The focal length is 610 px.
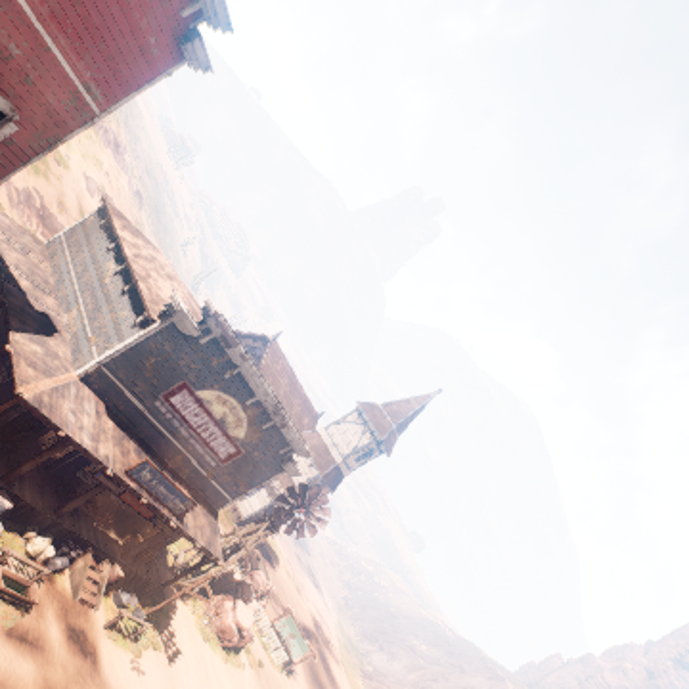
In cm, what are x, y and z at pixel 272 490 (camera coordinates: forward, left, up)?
(4777, 599, -1183)

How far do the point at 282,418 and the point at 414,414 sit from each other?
2995 cm

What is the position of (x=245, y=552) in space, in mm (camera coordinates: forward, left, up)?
(28867, 4953, -10250)

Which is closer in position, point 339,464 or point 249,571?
point 249,571

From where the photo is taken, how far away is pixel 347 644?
6790 cm

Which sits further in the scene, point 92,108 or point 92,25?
point 92,108

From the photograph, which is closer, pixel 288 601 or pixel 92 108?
pixel 92 108

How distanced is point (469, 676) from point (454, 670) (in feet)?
5.98

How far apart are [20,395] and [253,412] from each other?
925 cm

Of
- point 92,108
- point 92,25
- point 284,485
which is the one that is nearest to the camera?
point 92,25

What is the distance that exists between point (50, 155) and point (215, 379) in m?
32.5

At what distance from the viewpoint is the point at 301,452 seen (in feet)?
80.5

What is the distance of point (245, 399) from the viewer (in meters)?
21.4

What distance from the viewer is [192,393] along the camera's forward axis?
20041 mm

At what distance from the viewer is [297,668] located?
4059 centimetres

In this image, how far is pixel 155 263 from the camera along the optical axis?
2167 centimetres

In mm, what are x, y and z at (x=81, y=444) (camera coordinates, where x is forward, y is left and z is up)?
(16105, 7471, -2858)

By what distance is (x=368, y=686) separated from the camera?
60.6 m

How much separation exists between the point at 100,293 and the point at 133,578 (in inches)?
434

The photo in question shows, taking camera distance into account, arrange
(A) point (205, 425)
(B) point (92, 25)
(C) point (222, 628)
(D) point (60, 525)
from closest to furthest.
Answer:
(B) point (92, 25), (D) point (60, 525), (A) point (205, 425), (C) point (222, 628)

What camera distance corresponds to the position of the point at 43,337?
17.2 m

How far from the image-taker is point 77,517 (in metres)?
19.4

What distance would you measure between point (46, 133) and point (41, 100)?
1.05 metres
